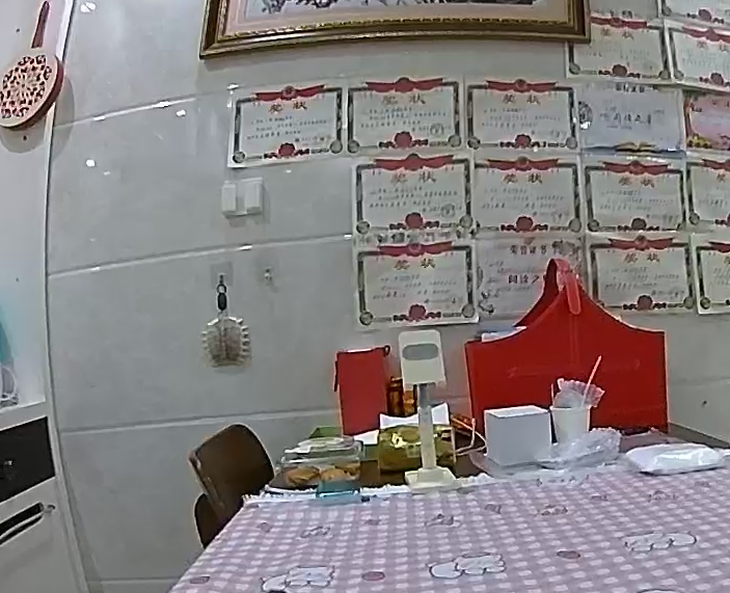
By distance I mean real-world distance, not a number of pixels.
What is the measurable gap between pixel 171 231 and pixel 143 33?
1.866 feet

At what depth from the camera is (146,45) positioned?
5.175 feet

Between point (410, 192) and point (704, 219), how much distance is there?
0.74 metres

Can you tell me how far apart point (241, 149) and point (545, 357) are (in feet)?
2.90

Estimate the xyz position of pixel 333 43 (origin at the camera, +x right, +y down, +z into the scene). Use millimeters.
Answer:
(-111, -637, 1541)

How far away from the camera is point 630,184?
1.47 m

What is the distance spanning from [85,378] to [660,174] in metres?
1.54

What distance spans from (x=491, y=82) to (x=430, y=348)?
83.0 centimetres

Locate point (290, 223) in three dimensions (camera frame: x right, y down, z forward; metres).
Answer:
(-0.182, -0.174, 1.524)

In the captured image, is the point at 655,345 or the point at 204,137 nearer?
the point at 655,345

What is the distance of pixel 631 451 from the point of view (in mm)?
945

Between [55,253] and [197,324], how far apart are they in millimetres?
469

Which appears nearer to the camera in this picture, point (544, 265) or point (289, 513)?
point (289, 513)

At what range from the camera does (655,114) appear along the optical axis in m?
1.48

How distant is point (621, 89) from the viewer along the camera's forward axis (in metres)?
1.49

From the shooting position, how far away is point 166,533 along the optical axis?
4.949ft

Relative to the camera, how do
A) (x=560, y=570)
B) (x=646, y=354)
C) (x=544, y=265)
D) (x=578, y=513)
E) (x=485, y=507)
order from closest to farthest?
(x=560, y=570), (x=578, y=513), (x=485, y=507), (x=646, y=354), (x=544, y=265)

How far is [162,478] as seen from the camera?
1515 millimetres

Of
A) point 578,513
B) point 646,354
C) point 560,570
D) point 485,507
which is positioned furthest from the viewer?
point 646,354

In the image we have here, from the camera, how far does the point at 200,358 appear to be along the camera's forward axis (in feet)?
5.00

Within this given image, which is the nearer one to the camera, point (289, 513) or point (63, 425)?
point (289, 513)

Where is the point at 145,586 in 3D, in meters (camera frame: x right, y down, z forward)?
(-0.622, 0.707, 1.505)

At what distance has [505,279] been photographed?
148.1cm
